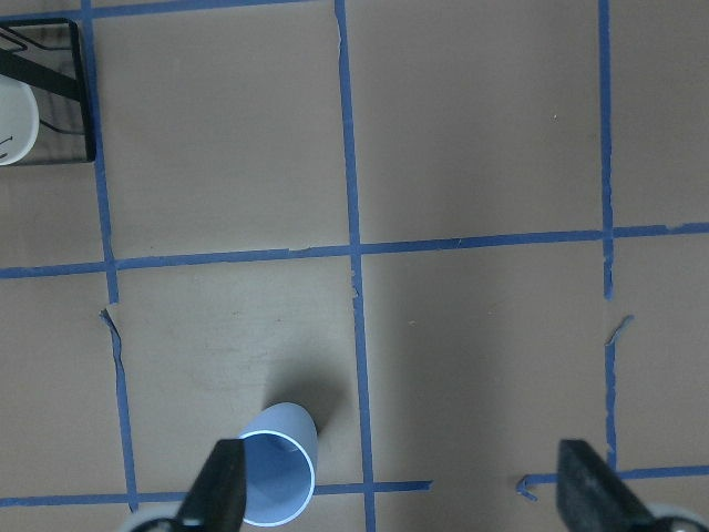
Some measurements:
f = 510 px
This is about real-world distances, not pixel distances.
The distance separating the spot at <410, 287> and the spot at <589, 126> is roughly 22 centimeters.
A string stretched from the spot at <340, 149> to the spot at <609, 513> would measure 41 centimeters.
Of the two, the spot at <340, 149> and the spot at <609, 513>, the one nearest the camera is the spot at <609, 513>.
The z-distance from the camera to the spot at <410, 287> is 49 centimeters.
